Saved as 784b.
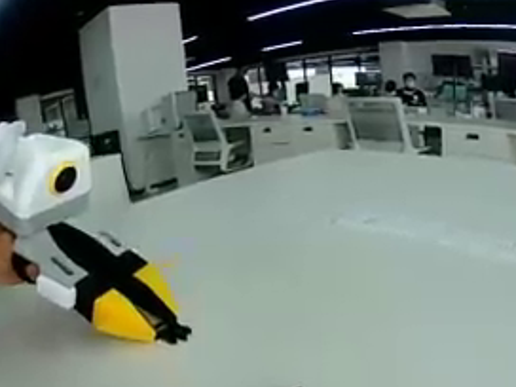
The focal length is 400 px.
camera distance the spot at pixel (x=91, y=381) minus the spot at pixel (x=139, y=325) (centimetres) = -3.8
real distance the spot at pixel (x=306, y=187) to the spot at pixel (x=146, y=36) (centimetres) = 487.5
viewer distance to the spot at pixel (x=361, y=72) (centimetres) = 523.5
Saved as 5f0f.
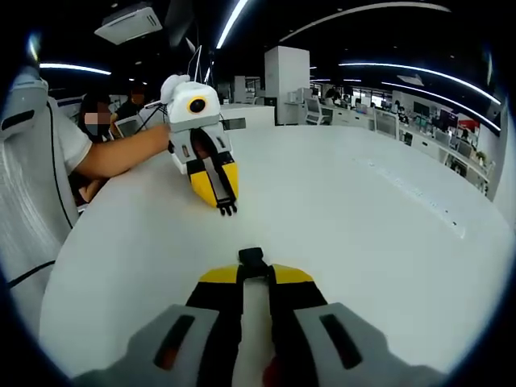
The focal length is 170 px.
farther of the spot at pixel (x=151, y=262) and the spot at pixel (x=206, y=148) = spot at pixel (x=206, y=148)
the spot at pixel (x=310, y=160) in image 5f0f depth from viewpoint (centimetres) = 35.0
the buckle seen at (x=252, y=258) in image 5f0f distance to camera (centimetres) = 13.2
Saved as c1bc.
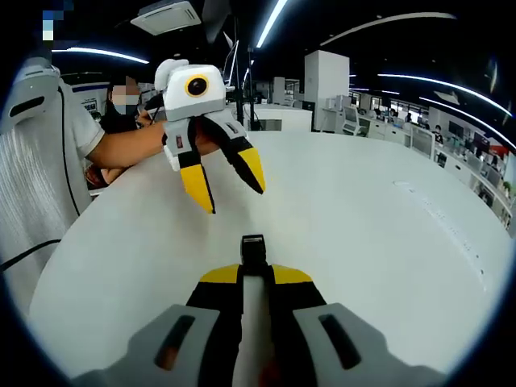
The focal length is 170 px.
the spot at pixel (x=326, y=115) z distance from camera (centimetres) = 406.9
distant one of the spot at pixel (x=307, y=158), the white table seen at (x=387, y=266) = spot at pixel (x=307, y=158)
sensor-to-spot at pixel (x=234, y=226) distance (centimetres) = 18.2
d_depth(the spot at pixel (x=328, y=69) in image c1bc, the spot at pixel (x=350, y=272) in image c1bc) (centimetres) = 338.6
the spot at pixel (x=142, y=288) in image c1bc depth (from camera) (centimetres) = 10.4
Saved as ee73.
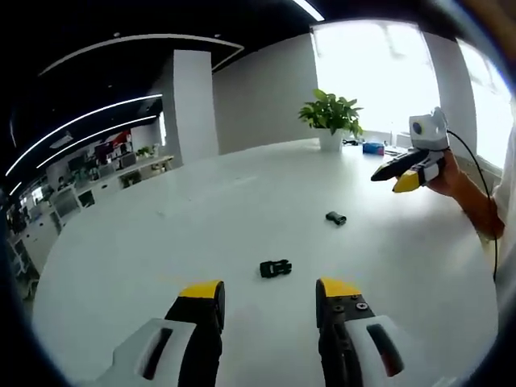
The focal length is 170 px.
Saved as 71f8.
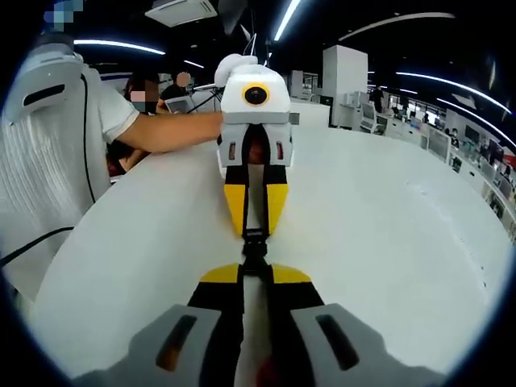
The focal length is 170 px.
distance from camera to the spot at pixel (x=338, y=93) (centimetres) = 364.3
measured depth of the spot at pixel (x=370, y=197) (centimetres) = 21.5
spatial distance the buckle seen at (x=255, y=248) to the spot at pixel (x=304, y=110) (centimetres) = 204.9
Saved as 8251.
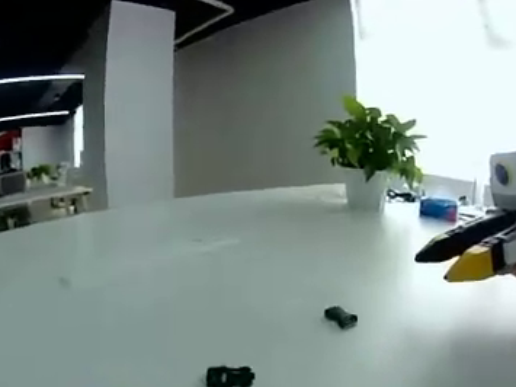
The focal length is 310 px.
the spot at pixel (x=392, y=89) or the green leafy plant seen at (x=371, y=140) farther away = spot at pixel (x=392, y=89)
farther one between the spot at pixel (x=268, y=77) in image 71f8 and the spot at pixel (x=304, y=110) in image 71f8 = spot at pixel (x=304, y=110) in image 71f8
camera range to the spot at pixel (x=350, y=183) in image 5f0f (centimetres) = 26.0
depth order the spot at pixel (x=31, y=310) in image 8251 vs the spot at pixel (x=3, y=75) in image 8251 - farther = spot at pixel (x=3, y=75) in image 8251
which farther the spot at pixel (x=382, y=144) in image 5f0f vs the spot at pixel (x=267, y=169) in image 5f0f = spot at pixel (x=382, y=144) in image 5f0f
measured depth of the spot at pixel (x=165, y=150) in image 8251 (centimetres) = 291.1
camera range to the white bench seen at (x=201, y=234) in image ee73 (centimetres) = 24.9
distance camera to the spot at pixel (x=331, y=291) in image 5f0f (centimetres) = 11.2
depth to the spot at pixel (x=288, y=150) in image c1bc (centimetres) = 42.0
